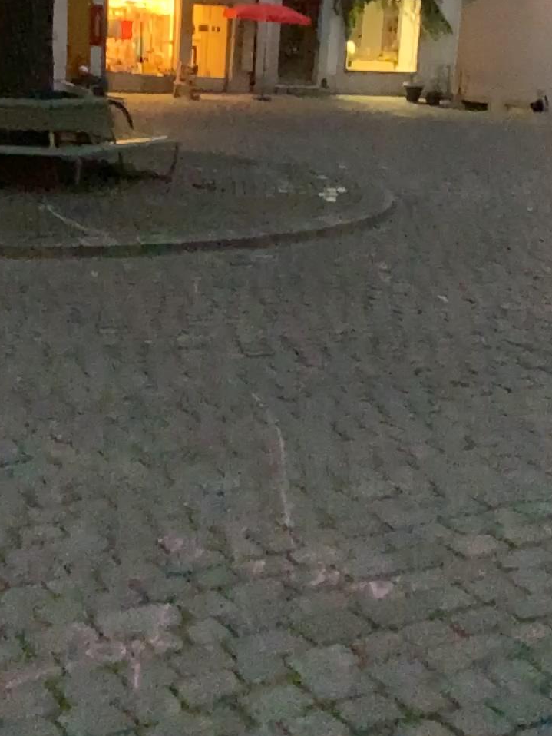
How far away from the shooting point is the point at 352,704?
2671 mm

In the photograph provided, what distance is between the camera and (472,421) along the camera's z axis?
470cm

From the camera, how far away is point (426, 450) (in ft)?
14.3

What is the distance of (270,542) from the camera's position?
3.51 m

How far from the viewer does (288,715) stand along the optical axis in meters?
2.62

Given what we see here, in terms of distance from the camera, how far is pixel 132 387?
492 centimetres

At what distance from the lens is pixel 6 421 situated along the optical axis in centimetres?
444

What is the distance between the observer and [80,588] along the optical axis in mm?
3174

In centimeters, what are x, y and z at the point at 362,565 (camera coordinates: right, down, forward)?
(24, 53, 338)

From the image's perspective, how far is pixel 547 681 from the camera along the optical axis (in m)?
2.82
